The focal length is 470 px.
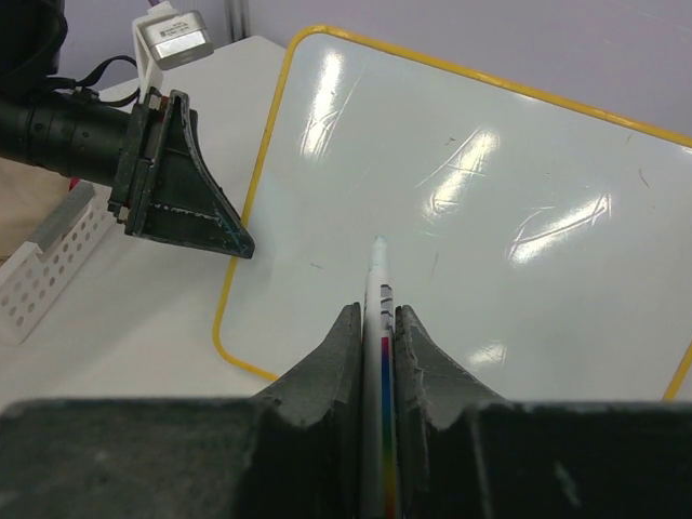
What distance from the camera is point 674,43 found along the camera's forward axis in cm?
47.5

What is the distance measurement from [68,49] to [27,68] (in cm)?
48.1

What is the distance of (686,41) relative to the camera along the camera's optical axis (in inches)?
18.38

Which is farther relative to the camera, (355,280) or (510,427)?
(355,280)

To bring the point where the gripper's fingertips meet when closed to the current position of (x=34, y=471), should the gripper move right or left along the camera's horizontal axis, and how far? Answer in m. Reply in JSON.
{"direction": "left", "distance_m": 0.032}

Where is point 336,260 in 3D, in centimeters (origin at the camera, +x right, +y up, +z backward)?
(-0.6, 0.0, -37.1)

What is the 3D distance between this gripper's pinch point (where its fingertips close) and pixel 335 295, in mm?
228

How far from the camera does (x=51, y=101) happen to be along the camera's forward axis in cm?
31.7

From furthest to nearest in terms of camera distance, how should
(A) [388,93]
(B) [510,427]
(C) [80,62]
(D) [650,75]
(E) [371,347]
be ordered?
(C) [80,62]
(D) [650,75]
(A) [388,93]
(E) [371,347]
(B) [510,427]

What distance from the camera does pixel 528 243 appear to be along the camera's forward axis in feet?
1.03

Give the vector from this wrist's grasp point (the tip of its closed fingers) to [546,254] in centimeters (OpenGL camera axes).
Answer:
(12.6, 2.1, -15.9)

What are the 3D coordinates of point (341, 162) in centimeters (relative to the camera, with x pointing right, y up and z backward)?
(-0.3, 7.4, -35.8)

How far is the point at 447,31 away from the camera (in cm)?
63.4

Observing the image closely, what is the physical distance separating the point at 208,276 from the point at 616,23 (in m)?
0.53

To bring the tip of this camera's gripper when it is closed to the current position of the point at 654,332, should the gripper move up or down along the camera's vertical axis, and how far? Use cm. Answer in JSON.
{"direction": "down", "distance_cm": 3.1}

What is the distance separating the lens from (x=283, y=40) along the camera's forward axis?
0.84 m

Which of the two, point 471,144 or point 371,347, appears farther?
point 471,144

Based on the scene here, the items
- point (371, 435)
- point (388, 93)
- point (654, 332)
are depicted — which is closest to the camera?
point (371, 435)

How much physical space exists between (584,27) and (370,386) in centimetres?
57.7

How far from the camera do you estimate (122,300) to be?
47.0cm

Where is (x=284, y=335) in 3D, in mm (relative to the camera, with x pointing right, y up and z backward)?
(-50, -63, -393)

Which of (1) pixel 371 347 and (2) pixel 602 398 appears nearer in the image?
(1) pixel 371 347

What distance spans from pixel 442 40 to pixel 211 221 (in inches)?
18.74

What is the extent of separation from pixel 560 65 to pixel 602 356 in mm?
416

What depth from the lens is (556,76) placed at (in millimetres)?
572

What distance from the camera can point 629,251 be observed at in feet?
0.95

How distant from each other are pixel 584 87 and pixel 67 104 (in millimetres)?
546
